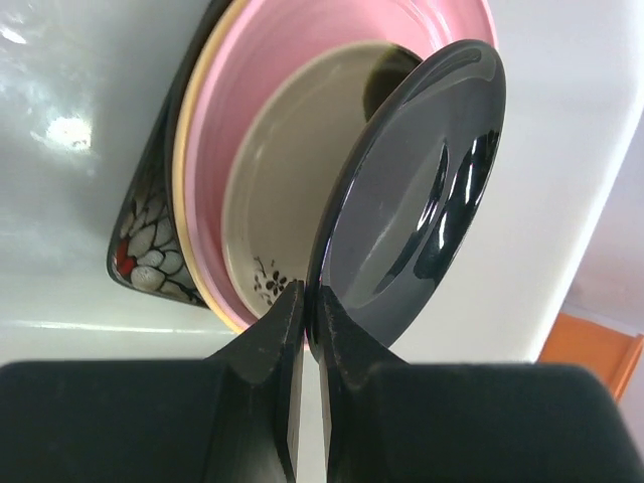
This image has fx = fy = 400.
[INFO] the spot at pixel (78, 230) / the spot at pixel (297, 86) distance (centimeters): 11.3
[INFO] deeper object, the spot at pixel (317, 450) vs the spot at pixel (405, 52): spot at pixel (317, 450)
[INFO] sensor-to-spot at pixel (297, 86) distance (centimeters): 16.1
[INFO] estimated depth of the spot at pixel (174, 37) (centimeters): 17.3
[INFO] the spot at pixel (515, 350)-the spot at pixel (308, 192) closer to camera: spot at pixel (308, 192)
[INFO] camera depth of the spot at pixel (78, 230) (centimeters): 17.1
